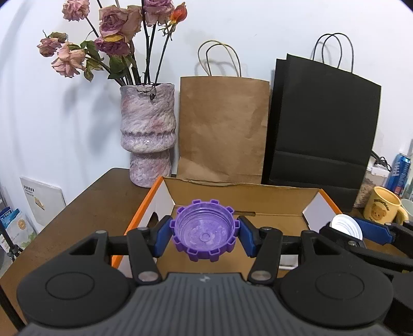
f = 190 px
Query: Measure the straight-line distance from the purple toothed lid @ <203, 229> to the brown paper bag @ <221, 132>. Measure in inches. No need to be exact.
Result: 13
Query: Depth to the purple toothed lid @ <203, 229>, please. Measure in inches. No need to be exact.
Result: 6
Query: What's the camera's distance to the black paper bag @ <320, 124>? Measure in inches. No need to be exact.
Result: 14
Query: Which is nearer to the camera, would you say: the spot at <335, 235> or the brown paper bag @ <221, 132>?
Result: spot at <335, 235>
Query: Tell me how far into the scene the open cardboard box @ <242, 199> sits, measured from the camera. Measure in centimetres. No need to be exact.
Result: 38
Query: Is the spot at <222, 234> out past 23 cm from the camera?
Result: no
